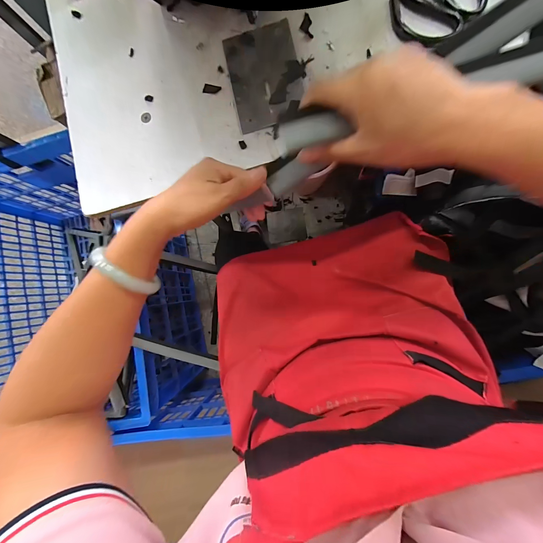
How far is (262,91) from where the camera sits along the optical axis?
0.327 m

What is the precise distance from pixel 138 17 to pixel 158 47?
0.060 metres

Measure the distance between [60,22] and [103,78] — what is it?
0.427 feet

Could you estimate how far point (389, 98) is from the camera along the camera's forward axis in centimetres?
17.3

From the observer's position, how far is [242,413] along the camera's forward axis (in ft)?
1.369

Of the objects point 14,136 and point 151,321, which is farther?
point 14,136

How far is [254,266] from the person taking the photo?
1.602ft

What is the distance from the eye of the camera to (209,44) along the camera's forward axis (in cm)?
34.6

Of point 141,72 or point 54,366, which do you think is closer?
point 54,366

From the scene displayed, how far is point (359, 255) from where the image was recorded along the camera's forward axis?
48.4 centimetres

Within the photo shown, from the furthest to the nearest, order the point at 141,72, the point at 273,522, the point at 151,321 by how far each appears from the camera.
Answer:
the point at 151,321 > the point at 141,72 > the point at 273,522

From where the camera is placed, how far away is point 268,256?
506mm

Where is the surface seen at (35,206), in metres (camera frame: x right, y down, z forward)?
(-0.960, -0.264, 0.994)

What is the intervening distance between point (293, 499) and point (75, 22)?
0.663 meters

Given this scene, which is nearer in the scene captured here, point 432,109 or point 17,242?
point 432,109

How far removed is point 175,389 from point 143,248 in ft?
2.220

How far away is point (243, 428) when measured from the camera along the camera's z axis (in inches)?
16.07

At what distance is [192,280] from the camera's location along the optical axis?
105.0cm

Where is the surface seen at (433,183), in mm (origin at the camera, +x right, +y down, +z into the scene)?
(320, -175, 484)

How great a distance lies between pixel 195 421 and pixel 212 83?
2.509ft

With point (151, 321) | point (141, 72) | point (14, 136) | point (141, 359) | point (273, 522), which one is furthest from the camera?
point (14, 136)

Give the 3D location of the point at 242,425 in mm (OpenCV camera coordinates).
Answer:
(-48, 259, 412)

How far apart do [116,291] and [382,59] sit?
295 millimetres
